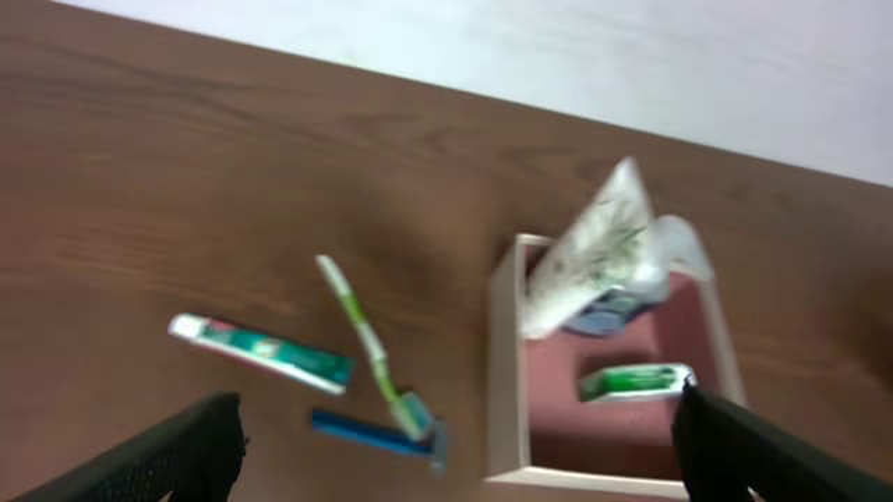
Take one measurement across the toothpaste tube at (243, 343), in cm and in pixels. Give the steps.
Actual size ≈ 15.2 cm
Edges: (172, 320), (350, 379)
Apparent size = √((350 − 172)² + (379 − 320)²) = 188 px
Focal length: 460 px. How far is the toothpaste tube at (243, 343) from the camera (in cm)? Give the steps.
Distance = focal length × actual size / apparent size = 460 × 15.2 / 188 = 37.2 cm
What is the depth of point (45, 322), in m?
0.36
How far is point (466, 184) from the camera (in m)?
0.54
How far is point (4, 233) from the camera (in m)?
0.39
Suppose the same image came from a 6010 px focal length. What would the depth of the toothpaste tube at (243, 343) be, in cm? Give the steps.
Distance = focal length × actual size / apparent size = 6010 × 15.2 / 188 = 485.9 cm
